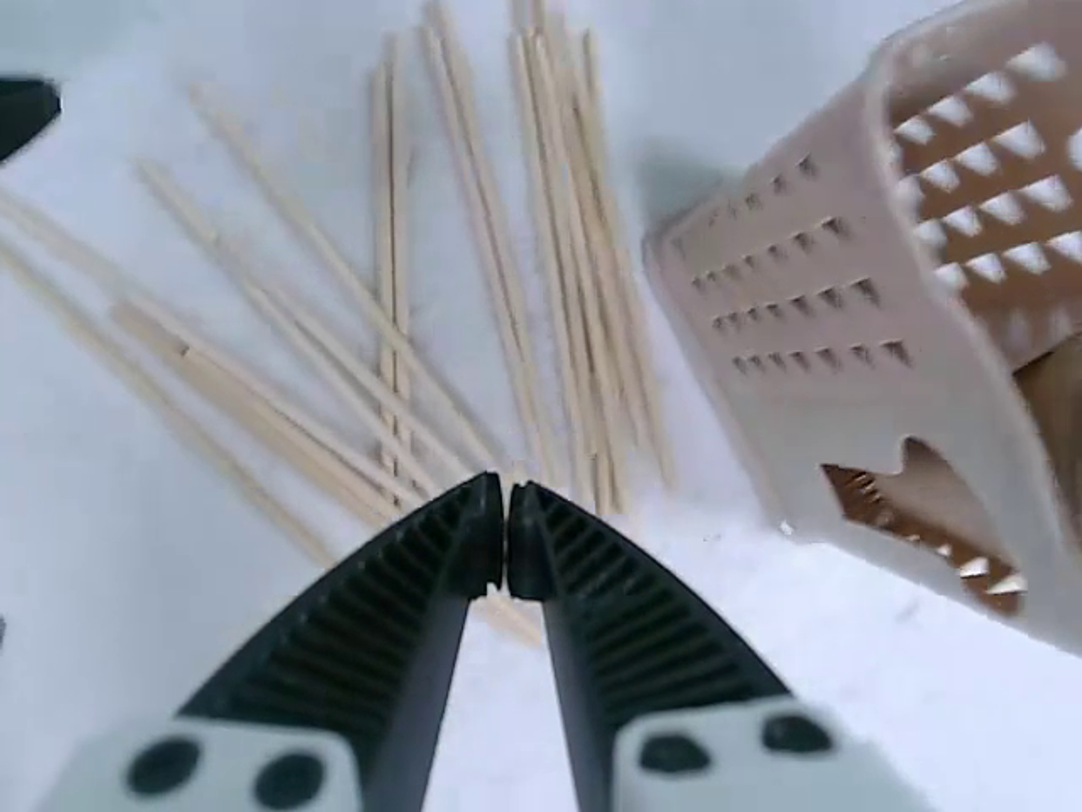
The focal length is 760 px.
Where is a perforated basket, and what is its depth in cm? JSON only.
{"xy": [873, 300], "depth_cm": 17.4}
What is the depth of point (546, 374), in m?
0.28
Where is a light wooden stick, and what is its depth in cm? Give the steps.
Location: (227, 127)
Endpoints: (194, 88), (498, 467)
Apparent span = sqrt((498 - 194)**2 + (467 - 88)**2) = 486 px
True span ~ 17.1 cm
Distance from the camera = focal length * true span / apparent span = 760 * 17.1 / 486 = 26.7 cm
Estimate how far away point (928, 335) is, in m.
0.16
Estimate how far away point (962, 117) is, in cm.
21.3
